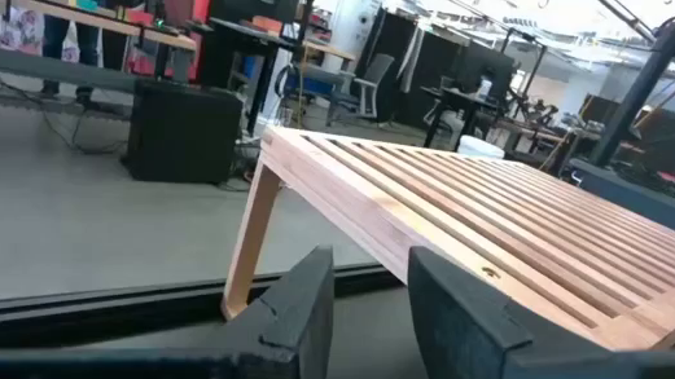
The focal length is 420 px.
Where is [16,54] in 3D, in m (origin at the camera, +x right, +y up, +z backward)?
(-1.725, 0.723, -2.214)

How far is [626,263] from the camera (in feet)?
0.826

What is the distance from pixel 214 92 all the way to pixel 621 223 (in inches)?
104.85

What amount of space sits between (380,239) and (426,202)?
0.057 m

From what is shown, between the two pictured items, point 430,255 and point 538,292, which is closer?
point 430,255

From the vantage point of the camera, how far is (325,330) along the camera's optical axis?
8.4 centimetres

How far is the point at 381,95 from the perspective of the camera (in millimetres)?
4860

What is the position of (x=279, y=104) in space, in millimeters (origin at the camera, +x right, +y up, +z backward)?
(-513, 749, -3676)

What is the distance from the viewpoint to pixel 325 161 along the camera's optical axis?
269 millimetres

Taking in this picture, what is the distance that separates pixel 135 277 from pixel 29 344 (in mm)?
1558

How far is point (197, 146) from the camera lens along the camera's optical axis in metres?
2.652

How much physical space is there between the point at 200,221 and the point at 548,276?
7.417ft

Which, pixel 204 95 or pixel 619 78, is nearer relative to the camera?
pixel 204 95

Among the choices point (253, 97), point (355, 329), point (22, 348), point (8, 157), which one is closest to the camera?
point (22, 348)

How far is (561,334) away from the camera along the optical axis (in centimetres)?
6.2

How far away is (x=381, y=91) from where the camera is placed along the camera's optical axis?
15.897 feet

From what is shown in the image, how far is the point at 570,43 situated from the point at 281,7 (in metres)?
3.882

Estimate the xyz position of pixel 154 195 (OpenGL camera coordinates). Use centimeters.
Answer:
(-105.6, -3.7, -240.8)

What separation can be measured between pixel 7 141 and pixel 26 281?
4.847ft

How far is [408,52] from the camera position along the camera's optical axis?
478.4 centimetres

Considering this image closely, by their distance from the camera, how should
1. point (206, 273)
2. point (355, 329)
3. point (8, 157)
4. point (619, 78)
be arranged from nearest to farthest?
point (355, 329) < point (206, 273) < point (8, 157) < point (619, 78)

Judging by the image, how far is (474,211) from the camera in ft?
0.864

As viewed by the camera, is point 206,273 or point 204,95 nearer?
point 206,273
